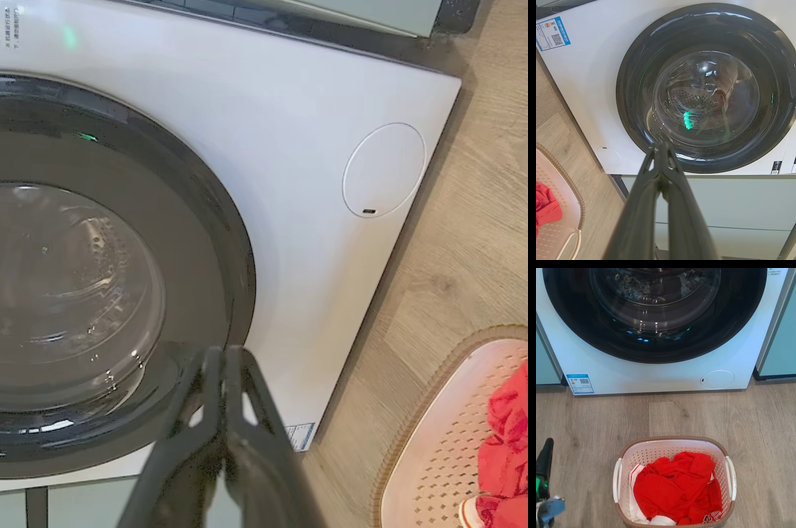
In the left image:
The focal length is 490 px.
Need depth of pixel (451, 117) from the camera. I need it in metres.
approximately 0.621 m
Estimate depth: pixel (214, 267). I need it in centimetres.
approximately 52.3 cm
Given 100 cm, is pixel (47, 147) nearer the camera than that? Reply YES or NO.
YES
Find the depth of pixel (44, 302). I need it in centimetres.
approximately 52.3 cm
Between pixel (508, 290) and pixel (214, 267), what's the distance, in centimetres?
approximately 31.7 cm
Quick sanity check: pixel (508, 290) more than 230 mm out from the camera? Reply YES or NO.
YES
